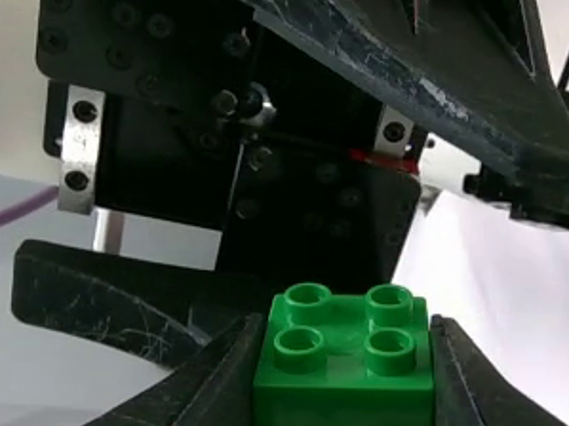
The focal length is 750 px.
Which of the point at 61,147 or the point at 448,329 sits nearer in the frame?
the point at 448,329

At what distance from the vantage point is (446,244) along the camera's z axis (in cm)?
82.3

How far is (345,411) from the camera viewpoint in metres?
0.123

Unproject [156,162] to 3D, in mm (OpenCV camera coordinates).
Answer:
(-35, -14, 212)

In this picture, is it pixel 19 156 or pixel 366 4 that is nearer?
pixel 366 4

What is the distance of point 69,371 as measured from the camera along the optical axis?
9.168ft

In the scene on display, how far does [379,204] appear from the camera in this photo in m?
0.202

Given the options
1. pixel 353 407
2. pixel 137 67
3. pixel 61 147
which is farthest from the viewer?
pixel 61 147

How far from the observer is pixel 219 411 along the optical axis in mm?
103

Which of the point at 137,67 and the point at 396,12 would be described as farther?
the point at 137,67

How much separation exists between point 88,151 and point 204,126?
0.031 metres

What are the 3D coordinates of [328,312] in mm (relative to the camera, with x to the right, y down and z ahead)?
(8, 19, 143)

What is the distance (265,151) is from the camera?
19.5 centimetres

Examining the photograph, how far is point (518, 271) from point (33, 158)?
548 mm

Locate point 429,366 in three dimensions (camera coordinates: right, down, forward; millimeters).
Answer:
(25, 26, 126)

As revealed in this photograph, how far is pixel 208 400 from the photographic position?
0.099 meters

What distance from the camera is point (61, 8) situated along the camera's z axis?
0.178 metres

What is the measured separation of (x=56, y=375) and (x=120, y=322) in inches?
108.58

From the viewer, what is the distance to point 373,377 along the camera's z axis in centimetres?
12.4

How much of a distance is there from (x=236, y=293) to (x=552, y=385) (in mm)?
488

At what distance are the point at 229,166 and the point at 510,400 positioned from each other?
130 millimetres

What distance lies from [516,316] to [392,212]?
507mm

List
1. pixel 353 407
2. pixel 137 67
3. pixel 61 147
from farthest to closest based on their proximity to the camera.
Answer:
pixel 61 147 > pixel 137 67 > pixel 353 407
